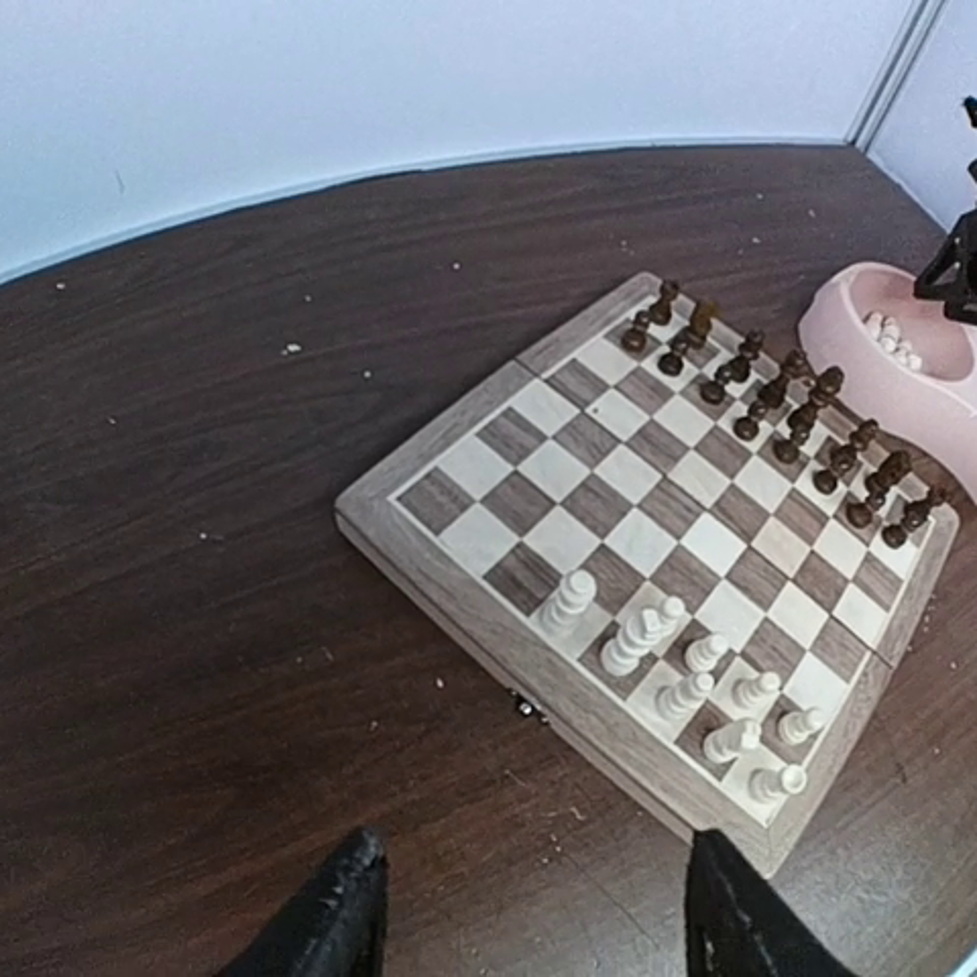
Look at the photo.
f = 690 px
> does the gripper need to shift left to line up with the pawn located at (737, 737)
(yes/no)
no
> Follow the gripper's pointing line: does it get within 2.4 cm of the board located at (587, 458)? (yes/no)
no
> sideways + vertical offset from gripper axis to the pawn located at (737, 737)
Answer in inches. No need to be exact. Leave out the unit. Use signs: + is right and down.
4, 5
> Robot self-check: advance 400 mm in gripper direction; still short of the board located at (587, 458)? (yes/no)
no
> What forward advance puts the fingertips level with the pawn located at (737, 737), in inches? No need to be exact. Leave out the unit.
6
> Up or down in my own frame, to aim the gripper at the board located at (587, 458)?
down
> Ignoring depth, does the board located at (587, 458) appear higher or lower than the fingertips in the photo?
higher
